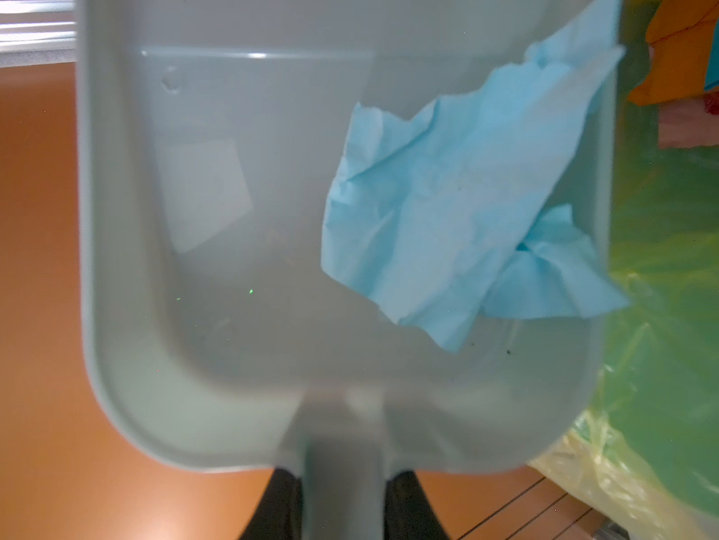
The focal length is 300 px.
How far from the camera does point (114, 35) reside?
7.6 cm

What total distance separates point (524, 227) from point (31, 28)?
0.49 metres

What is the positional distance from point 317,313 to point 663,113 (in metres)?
0.32

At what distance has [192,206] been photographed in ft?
0.29

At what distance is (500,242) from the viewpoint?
82mm

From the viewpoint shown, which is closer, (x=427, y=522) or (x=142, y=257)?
(x=427, y=522)

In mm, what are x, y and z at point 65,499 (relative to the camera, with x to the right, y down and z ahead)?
(-283, 207, 277)

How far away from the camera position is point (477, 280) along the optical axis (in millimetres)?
85

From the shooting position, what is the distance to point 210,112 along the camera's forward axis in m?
0.09

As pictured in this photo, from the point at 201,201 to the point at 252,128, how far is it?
2.6 cm

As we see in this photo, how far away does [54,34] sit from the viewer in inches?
11.74

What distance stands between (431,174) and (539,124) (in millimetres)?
27

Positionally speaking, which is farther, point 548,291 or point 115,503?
point 115,503

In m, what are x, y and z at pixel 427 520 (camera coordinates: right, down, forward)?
(0.014, 0.047, 0.063)

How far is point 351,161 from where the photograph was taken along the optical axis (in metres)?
0.08

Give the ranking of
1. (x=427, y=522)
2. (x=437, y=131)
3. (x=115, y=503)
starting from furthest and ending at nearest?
(x=115, y=503), (x=437, y=131), (x=427, y=522)

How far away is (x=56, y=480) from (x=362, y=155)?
0.41 meters

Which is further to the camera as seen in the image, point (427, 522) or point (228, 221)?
point (228, 221)

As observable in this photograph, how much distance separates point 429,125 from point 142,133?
8.1 centimetres

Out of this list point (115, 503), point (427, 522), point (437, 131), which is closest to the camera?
point (427, 522)

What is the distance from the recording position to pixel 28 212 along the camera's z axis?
282 mm

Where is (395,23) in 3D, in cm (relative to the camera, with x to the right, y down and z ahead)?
(1.0, -6.5, 8.5)

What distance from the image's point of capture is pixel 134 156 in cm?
8.2
